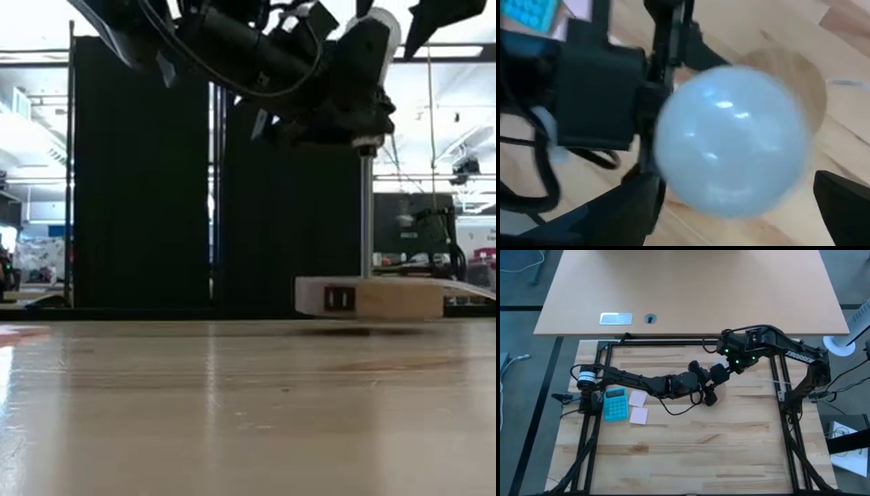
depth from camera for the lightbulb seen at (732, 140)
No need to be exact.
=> Approx. 92 mm.
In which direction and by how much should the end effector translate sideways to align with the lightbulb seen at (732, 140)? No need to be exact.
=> 6 mm to the left.
